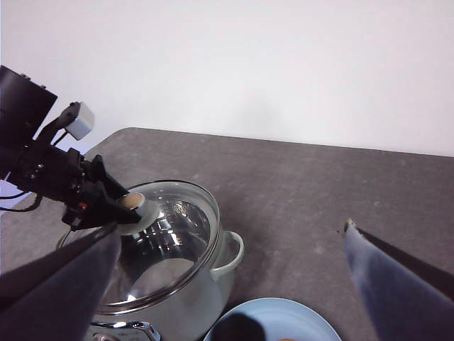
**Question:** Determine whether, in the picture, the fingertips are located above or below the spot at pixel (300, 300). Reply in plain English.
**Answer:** The fingertips appear above the spot at pixel (300, 300) in the picture.

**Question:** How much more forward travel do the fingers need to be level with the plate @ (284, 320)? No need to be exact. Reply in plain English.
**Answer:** Approximately 24 centimeters.

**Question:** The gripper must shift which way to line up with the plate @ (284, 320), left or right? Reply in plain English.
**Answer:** The answer is right.

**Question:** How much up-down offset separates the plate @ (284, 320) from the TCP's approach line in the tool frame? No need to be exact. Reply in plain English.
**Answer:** The plate @ (284, 320) is 30 centimeters down.

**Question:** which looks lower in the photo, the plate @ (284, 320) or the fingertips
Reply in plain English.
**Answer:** The plate @ (284, 320) is lower in the photo.

